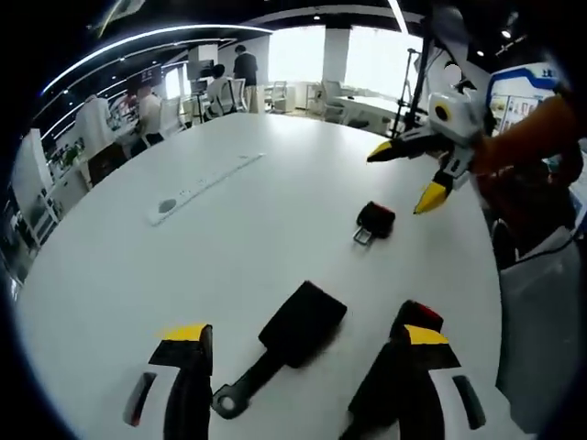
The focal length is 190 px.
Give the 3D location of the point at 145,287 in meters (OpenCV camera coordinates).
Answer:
(-0.204, 0.069, 0.185)

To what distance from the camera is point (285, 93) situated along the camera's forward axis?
11.530 ft

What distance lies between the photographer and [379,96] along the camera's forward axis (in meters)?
3.129

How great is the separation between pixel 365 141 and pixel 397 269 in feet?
1.597

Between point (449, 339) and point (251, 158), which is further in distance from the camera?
point (251, 158)

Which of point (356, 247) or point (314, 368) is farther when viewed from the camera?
point (356, 247)

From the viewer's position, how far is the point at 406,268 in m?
0.227

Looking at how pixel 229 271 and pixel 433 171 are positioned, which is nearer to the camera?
pixel 229 271

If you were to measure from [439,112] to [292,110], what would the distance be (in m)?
4.437

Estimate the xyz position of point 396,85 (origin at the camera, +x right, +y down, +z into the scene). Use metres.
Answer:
(1.977, -3.119, 2.814)

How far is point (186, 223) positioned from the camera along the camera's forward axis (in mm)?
266

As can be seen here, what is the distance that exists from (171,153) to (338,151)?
0.511 metres

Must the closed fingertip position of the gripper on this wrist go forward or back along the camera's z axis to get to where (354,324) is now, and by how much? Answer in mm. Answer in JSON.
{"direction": "forward", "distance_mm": 63}

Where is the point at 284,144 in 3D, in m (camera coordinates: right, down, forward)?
(-0.048, -0.246, 0.489)

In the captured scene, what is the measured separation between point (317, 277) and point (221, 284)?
4.35 inches

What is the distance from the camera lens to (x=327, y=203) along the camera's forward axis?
310 millimetres

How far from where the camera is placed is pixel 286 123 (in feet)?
2.156

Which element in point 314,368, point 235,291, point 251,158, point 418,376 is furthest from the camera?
point 251,158

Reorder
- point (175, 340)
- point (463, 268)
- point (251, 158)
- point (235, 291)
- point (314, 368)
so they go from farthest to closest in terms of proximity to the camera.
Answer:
point (251, 158), point (463, 268), point (235, 291), point (314, 368), point (175, 340)

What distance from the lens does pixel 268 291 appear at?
0.658 ft

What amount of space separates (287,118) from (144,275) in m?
0.768

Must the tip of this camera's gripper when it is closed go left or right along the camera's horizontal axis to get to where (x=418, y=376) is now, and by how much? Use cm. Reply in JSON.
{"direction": "right", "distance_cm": 4.2}

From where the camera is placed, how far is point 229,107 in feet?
6.838

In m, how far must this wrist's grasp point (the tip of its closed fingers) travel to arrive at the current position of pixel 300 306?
0.046

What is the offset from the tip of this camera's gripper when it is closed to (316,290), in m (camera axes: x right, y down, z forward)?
(0.010, -0.008, 0.056)

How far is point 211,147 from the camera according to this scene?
0.485 metres

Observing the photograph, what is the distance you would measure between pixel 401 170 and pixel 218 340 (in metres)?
0.505
